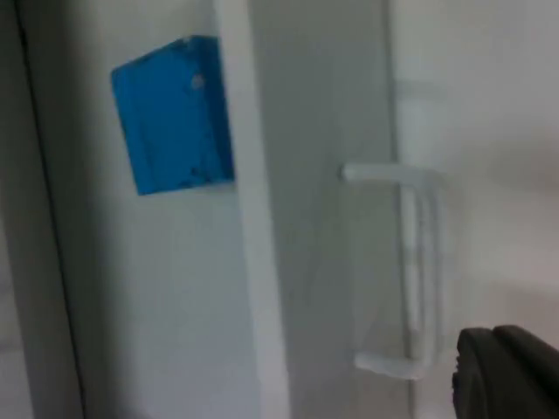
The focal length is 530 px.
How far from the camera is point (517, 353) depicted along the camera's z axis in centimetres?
10.2

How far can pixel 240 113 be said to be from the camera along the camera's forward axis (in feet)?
0.517

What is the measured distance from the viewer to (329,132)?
0.177 m

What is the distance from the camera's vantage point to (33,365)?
26.7 cm

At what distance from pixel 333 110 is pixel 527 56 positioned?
2.42 inches

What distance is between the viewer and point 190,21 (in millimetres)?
272

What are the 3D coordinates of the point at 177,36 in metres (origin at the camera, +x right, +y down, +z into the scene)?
(-0.053, -0.092, 0.272)

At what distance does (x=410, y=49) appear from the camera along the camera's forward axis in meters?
0.193

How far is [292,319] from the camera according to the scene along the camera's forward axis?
165 millimetres

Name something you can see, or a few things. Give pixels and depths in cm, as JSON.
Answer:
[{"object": "blue block", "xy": [173, 114], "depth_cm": 20.1}, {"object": "white handle", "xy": [429, 266], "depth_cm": 20.2}]

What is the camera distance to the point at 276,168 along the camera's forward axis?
0.159 metres

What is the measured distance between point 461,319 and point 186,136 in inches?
4.77

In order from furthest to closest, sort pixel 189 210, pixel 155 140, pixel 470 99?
pixel 189 210, pixel 155 140, pixel 470 99

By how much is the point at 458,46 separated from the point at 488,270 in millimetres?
77

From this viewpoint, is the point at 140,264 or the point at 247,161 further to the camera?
the point at 140,264

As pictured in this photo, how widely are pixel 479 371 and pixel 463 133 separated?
107 mm

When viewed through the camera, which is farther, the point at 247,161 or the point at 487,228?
the point at 487,228

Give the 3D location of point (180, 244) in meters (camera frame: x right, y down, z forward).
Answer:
(-0.055, 0.014, 0.287)
